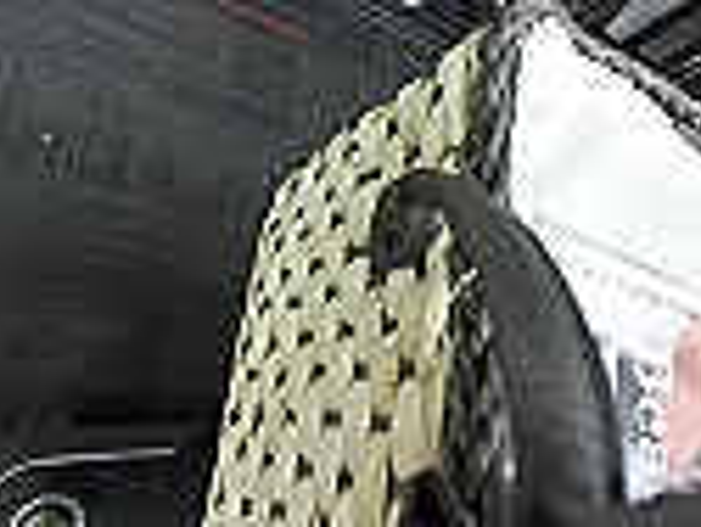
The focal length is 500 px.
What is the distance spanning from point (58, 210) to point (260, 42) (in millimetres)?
494

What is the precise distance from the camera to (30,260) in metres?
0.71

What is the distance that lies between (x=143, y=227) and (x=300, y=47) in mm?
499

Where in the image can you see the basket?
(367,322)

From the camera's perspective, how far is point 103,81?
2.715ft

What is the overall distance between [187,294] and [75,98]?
13.84 inches

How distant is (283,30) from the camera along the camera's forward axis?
1030 millimetres

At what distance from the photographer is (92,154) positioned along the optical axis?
0.79 metres

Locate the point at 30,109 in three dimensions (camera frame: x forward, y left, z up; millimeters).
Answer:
(763, 471, 227)

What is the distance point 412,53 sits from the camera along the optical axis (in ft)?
3.89

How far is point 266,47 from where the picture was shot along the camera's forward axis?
39.04 inches

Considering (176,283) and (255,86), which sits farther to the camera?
(255,86)

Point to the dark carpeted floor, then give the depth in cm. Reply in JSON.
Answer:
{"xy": [75, 210], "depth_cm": 76.2}

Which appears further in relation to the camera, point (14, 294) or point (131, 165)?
point (131, 165)

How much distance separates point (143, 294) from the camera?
0.77 metres

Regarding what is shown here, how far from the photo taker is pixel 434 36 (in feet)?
4.11

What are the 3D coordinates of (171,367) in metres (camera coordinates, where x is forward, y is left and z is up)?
(0.738, 0.261, -0.152)

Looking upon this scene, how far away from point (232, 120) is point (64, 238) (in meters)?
0.34
